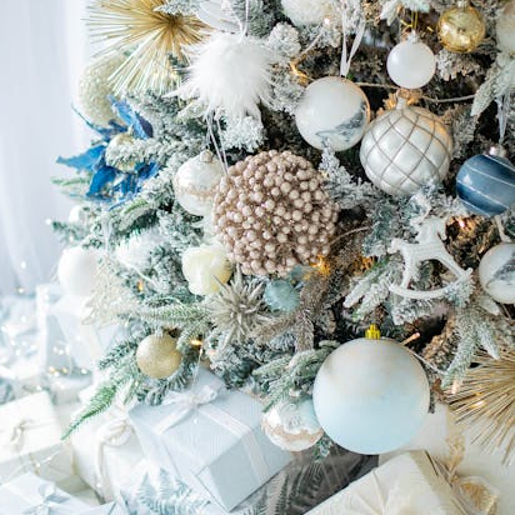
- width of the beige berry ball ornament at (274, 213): 15 centimeters
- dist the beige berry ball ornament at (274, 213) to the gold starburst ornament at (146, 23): 38 centimeters
